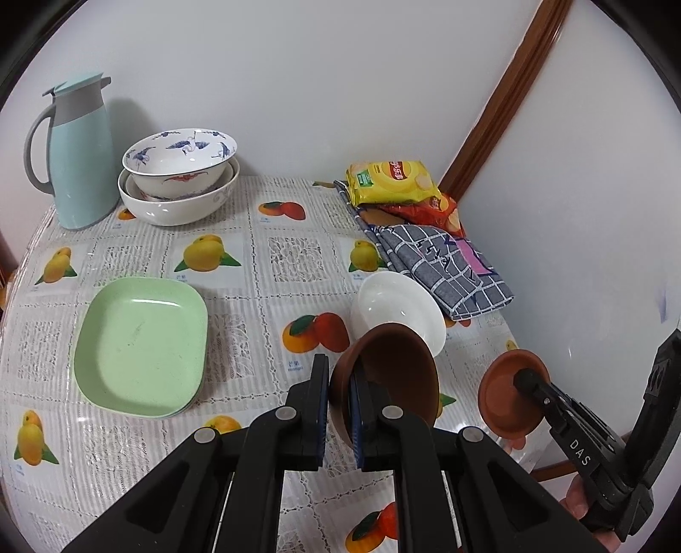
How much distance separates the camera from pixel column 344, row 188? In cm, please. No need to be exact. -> I'd say 51 cm.
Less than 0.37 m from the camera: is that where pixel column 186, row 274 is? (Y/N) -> Y
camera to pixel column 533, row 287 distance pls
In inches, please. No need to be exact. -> Estimated at 19 in.
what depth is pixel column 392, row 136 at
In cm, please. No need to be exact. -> It's roughly 51 cm from the lens.
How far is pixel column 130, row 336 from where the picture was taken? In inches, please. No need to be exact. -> Around 8 in.
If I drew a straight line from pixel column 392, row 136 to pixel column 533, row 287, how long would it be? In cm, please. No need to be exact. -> Straight line: 48 cm.
